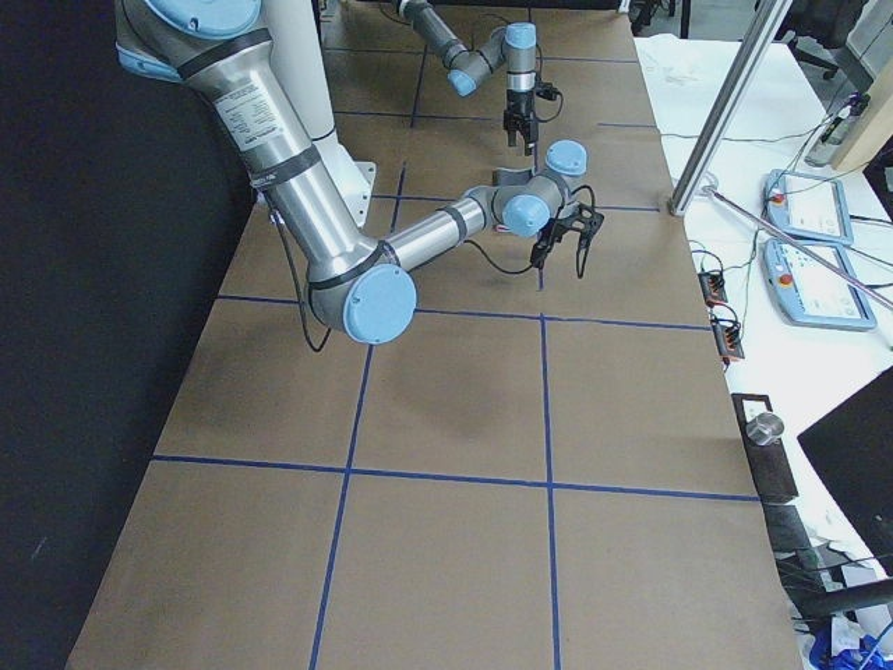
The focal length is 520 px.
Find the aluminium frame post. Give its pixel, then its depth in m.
(763, 27), 1.026 m
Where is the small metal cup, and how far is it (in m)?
(766, 429), 1.084 m
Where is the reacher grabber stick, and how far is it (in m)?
(709, 184), 1.649 m
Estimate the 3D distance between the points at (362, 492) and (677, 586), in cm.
59.3
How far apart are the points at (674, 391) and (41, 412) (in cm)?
119.5
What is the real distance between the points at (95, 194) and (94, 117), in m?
0.130
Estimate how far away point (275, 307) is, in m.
1.252
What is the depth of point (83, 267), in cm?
90.1
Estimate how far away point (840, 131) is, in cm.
163.1
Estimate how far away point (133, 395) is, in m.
1.120
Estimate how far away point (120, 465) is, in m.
1.094
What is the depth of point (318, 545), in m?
0.944
